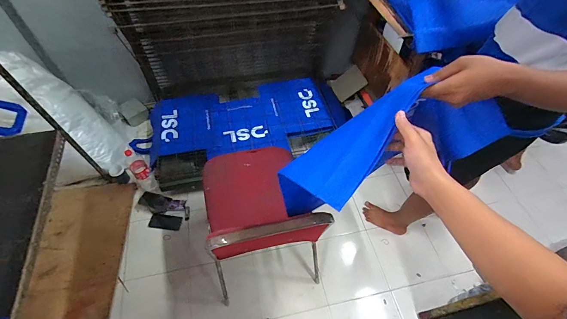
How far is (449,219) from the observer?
0.419 meters

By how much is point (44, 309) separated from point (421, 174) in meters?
1.560

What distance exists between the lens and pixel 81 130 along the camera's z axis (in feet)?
5.110

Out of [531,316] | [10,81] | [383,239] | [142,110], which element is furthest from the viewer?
[142,110]

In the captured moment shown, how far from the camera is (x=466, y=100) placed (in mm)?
472

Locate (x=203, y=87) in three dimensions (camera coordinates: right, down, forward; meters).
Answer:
(-0.523, -0.470, 1.929)

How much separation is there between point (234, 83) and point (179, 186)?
76.5 cm

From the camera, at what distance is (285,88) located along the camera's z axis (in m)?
1.958

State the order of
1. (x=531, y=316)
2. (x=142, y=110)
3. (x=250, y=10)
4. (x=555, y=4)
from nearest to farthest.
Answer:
(x=531, y=316), (x=555, y=4), (x=250, y=10), (x=142, y=110)

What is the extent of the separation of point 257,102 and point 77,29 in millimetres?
1118

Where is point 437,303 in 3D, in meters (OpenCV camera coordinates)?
(0.682, 0.636, 1.309)

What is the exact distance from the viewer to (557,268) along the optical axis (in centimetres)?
35.7

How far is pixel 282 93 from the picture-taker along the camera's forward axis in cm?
193.2

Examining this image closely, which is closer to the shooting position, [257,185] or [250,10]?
[257,185]

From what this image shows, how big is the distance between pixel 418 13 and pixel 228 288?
1478 millimetres

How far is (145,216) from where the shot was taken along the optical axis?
1.559m

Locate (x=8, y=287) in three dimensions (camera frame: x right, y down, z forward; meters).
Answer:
(-0.948, 0.442, 1.020)

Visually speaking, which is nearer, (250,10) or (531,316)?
(531,316)

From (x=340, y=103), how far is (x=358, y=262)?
1.113m

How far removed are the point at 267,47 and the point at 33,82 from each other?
121.3cm

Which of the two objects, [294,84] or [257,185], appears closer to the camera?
[257,185]

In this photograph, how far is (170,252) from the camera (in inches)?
58.80

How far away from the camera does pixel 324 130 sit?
172.4 centimetres
